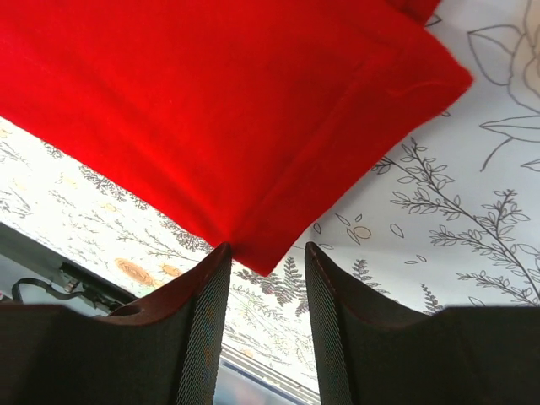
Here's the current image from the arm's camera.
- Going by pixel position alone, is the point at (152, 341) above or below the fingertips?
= below
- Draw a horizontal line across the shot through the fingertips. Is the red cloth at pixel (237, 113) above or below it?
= above
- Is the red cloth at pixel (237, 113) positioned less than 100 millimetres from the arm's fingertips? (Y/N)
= Y
